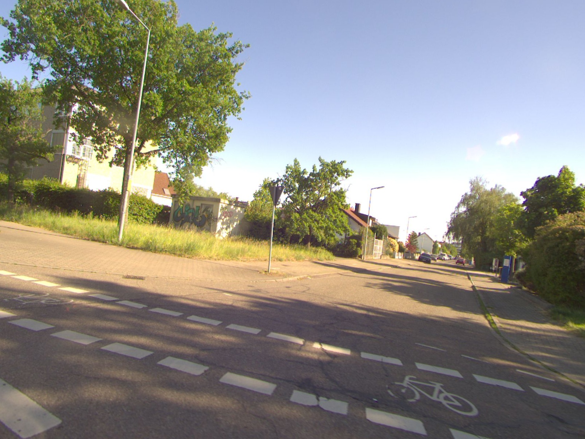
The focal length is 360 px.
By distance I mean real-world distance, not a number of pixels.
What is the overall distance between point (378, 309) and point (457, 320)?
1.96m

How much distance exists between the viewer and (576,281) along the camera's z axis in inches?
483

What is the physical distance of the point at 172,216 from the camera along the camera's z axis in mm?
27428

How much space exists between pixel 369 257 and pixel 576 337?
28.5 meters

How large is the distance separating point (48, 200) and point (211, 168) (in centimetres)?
1371

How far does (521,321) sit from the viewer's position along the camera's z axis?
9870 mm

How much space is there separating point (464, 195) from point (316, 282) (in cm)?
6221

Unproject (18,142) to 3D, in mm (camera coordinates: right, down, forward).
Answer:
(-18946, -5101, 24474)

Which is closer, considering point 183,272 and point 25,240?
point 183,272

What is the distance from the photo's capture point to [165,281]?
8858mm

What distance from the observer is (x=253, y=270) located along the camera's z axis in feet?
41.9

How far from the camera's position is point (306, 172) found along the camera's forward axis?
24.7 meters

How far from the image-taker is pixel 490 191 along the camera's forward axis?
188 feet

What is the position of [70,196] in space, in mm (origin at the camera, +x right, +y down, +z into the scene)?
(-15580, -1572, 24851)

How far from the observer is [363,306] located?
901cm

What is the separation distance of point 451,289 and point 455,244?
179 ft

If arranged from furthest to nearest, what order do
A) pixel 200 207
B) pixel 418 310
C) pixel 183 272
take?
pixel 200 207 > pixel 183 272 > pixel 418 310

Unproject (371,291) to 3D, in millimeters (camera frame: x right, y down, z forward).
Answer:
(2605, 2307, 12020)

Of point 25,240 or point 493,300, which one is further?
point 493,300

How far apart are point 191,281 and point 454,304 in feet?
27.5

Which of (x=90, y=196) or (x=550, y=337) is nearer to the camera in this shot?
(x=550, y=337)

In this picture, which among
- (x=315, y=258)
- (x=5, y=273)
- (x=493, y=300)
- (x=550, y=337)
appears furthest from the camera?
(x=315, y=258)

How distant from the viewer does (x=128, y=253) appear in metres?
12.2
